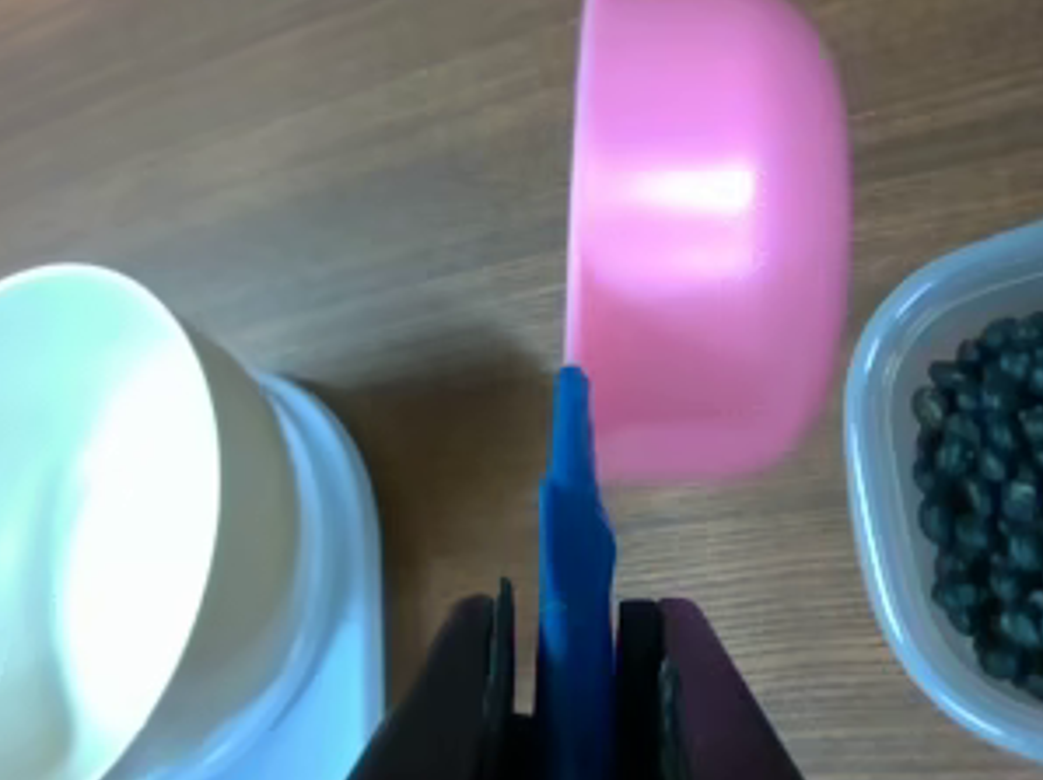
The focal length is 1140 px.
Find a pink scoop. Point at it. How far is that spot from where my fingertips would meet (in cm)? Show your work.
Where the fingertips would meet: pixel (580, 655), depth ≈ 9.5 cm
Pink scoop: pixel (708, 271), depth ≈ 12.6 cm
Forward = object depth - fingertip depth = 12.6 - 9.5 = 3.1 cm
Right of the fingertips ≈ 1.4 cm
Down from the fingertips ≈ -3.1 cm
Distance = √(forward² + right² + down²) = √(3.1² + 1.4² + (-3.1)²) = 4.6 cm
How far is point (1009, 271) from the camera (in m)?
0.268
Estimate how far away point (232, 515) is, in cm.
30.7
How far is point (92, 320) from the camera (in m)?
0.373
